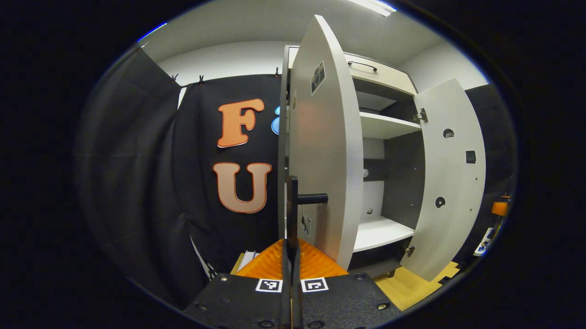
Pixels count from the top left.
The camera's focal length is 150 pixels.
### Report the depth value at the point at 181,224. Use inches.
25.0 in

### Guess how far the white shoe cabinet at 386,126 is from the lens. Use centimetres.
42.9 cm

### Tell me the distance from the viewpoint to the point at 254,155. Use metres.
0.775 m

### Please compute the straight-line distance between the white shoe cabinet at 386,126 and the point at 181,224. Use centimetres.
115.8 cm

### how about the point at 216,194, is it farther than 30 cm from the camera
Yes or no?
yes

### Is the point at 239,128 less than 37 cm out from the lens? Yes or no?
no

